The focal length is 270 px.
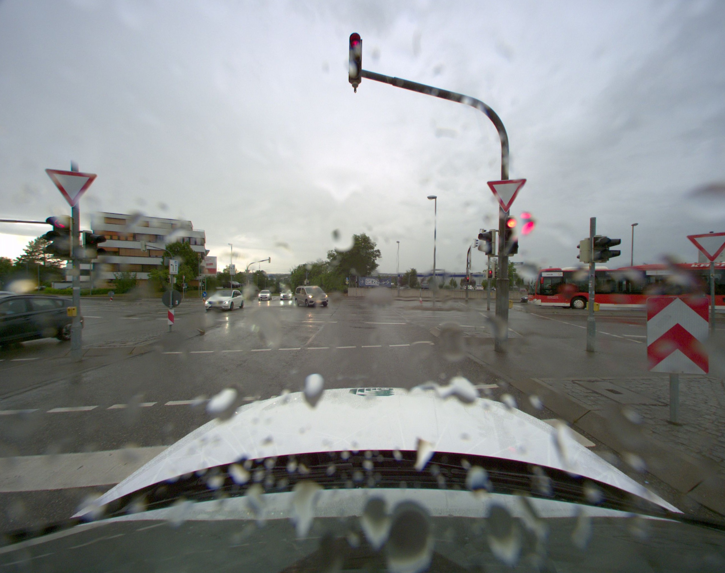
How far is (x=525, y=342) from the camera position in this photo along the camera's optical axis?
7.42m

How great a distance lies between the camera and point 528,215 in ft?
20.2

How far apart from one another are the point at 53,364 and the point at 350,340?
6408 mm

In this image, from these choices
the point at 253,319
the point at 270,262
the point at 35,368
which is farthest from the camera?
the point at 270,262

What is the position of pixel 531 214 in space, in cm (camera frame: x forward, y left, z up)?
(610, -369, 157)

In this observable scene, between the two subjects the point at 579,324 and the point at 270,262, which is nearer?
the point at 579,324

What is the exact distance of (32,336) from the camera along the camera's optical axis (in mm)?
7596

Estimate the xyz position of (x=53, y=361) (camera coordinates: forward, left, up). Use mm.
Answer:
(5883, 6820, -1633)

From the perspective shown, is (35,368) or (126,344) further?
(126,344)

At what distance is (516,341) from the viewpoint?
24.4 feet

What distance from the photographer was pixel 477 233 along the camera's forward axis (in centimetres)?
659

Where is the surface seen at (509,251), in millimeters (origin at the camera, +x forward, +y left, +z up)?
(6089, -3180, 741)

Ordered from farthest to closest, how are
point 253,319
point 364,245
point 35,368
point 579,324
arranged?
1. point 364,245
2. point 253,319
3. point 35,368
4. point 579,324

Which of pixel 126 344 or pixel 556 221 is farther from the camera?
pixel 126 344

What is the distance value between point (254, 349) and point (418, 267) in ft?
49.8

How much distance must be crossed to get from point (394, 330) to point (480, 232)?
167 inches

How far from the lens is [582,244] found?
6.91m

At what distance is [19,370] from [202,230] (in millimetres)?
66616

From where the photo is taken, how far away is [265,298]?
40.5 m

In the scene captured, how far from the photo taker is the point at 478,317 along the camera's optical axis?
13.6 m

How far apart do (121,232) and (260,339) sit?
221ft

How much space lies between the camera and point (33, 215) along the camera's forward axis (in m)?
5.44

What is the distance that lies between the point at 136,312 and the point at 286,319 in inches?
229
